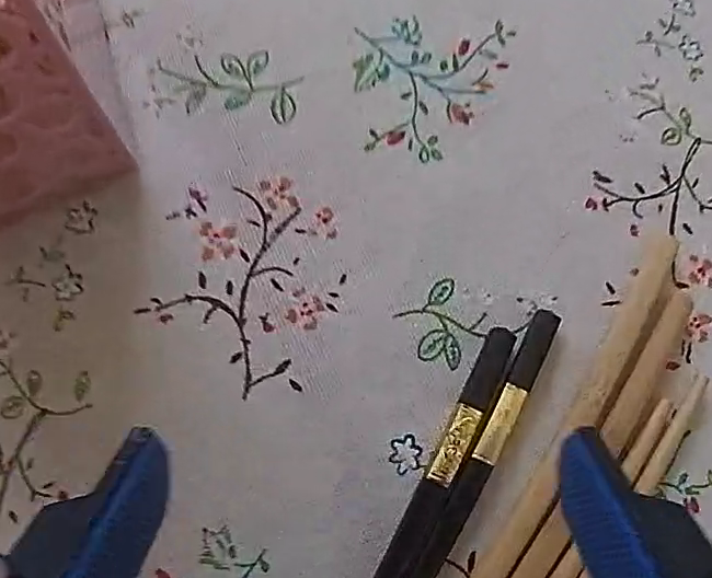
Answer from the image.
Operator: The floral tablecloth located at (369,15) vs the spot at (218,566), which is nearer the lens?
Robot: The spot at (218,566)
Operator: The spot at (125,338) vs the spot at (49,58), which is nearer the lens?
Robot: The spot at (49,58)
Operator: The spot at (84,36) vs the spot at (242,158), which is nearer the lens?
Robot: The spot at (84,36)
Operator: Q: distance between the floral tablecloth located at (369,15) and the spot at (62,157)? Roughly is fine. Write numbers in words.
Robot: Four inches
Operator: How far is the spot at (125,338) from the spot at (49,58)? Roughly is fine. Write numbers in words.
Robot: Three inches
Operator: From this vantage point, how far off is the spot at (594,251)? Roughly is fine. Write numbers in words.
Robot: Seven inches
